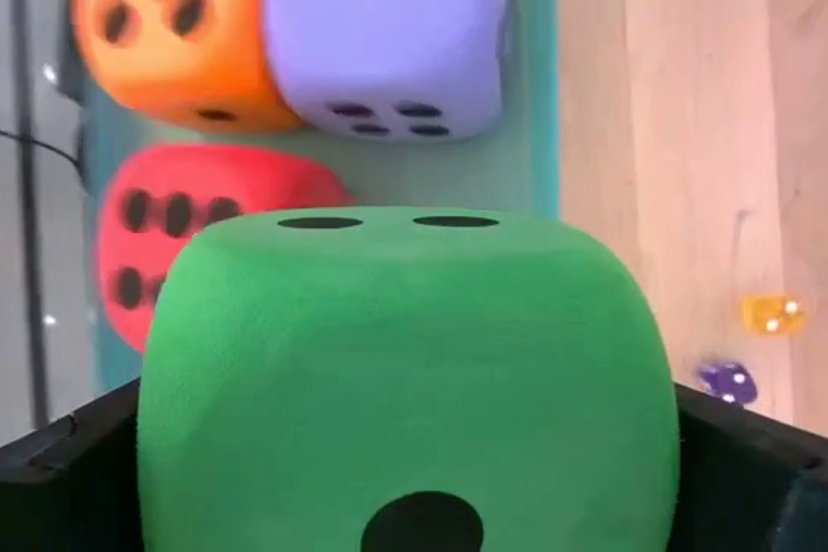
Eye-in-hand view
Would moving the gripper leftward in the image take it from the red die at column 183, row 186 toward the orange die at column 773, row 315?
no
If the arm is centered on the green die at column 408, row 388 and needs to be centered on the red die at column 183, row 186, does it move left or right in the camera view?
left
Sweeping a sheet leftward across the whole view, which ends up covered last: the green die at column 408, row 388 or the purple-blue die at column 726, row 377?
the green die
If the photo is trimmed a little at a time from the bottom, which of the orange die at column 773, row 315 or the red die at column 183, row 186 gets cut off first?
the orange die
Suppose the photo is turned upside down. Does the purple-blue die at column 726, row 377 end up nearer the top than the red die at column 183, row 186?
yes
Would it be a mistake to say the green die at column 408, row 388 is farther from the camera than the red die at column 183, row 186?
yes
